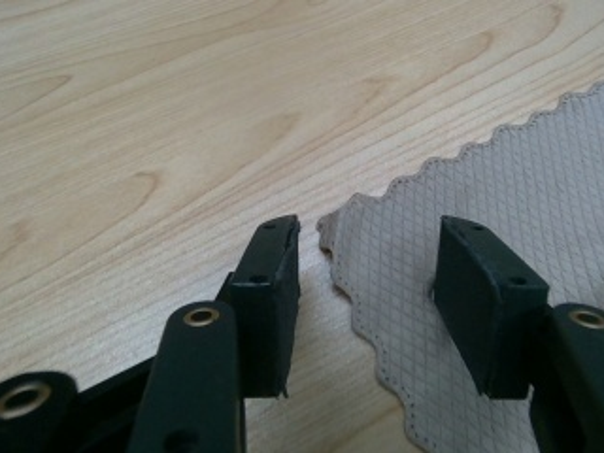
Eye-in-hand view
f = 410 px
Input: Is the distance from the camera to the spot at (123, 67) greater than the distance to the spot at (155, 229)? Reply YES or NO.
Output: YES
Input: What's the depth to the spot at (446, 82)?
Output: 5.7 inches
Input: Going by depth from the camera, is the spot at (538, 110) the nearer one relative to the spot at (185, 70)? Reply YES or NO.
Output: YES
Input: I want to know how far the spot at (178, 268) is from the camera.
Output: 4.7 inches
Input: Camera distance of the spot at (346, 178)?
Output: 5.1 inches
